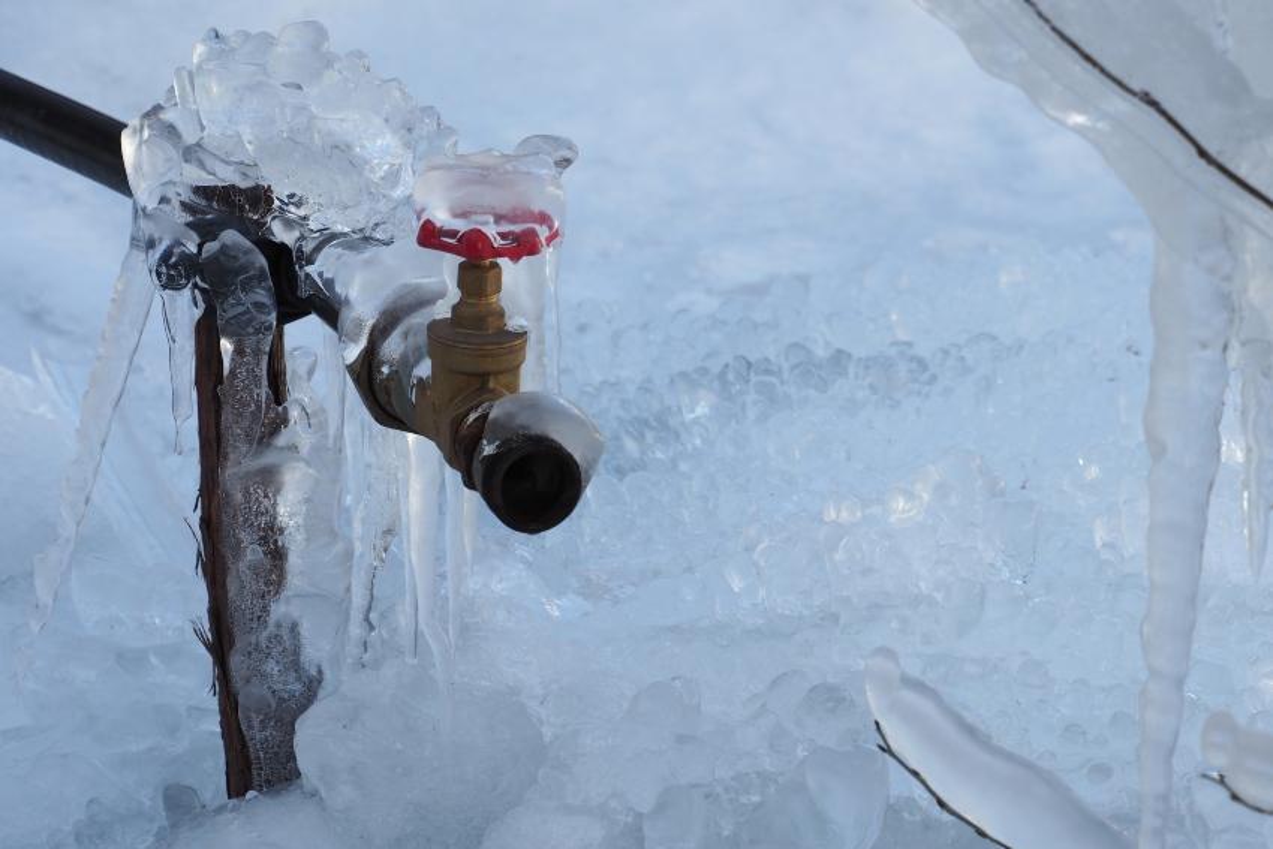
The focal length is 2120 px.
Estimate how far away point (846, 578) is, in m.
1.17
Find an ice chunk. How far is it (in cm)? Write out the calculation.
Pixel: (283, 132)
Edge pixels: (134, 123), (448, 141)
Apparent span = sqrt((448 - 134)^2 + (141 - 123)^2) = 315 px
Physical span: about 12.6 cm
Depth = focal length * physical span / apparent span = 2120 * 12.6 / 315 = 84.8 cm
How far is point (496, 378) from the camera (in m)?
0.79
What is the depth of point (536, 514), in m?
0.74
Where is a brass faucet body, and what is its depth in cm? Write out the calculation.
Pixel: (454, 369)
Edge pixels: (409, 431), (499, 267)
Apparent span = sqrt((499 - 409)^2 + (431 - 267)^2) = 187 px
Physical span: about 7.0 cm
Depth = focal length * physical span / apparent span = 2120 * 7.0 / 187 = 79.4 cm
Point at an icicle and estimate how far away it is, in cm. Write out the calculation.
Pixel: (96, 421)
Edge pixels: (36, 628), (135, 217)
Apparent span = sqrt((135 - 36)^2 + (628 - 217)^2) = 423 px
Physical span: about 17.3 cm
Depth = focal length * physical span / apparent span = 2120 * 17.3 / 423 = 86.7 cm
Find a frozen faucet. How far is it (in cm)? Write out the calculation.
Pixel: (481, 340)
Edge pixels: (469, 154), (508, 526)
Apparent span = sqrt((508 - 469)^2 + (526 - 154)^2) = 374 px
Physical span: about 13.7 cm
Depth = focal length * physical span / apparent span = 2120 * 13.7 / 374 = 77.7 cm
